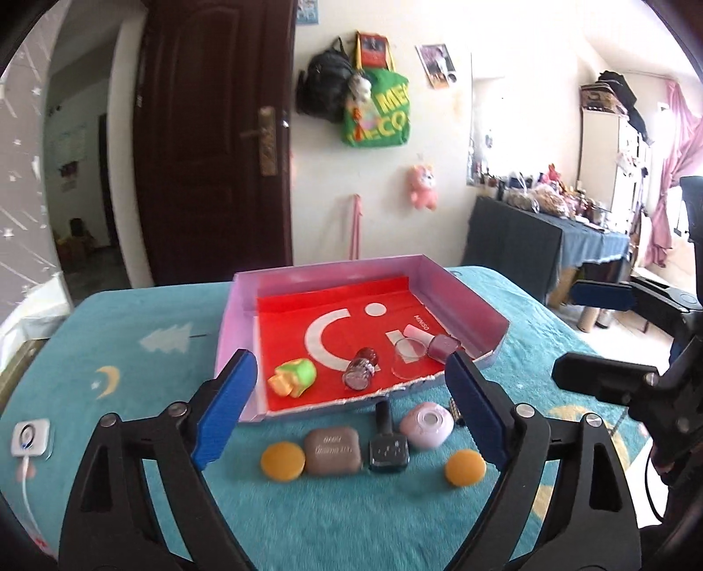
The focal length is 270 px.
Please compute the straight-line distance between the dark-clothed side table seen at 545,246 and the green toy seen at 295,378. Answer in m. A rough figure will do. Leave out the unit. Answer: 1.25
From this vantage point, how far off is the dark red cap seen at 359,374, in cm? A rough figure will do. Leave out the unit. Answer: 26
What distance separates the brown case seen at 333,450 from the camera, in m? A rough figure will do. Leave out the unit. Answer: 0.19
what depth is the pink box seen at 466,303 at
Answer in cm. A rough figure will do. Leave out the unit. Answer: 35
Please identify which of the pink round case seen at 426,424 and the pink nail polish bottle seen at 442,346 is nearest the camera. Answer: pink round case
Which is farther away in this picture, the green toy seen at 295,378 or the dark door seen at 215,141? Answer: dark door
